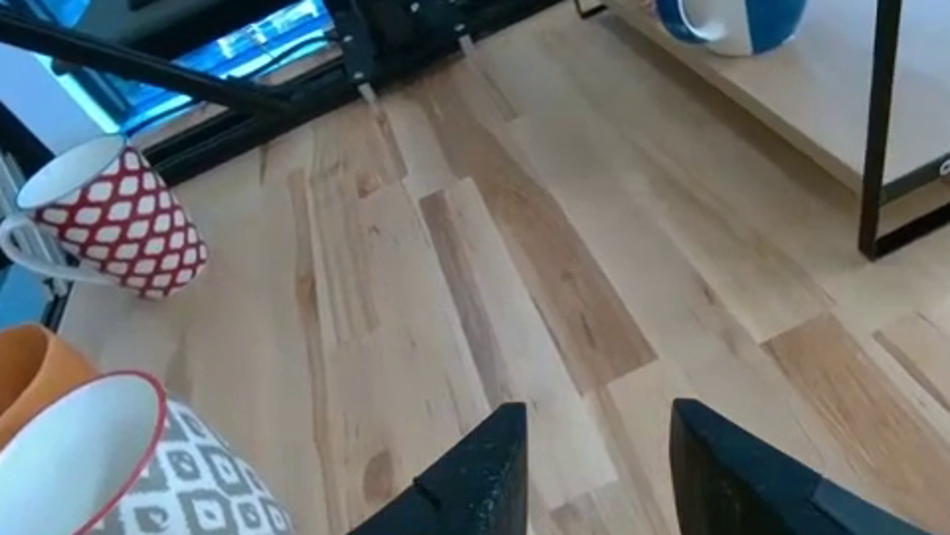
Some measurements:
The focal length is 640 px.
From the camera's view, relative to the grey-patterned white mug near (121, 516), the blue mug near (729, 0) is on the right.
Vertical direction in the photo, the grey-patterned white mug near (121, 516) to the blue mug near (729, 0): up.
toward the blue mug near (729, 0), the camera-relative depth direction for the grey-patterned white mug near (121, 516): farther
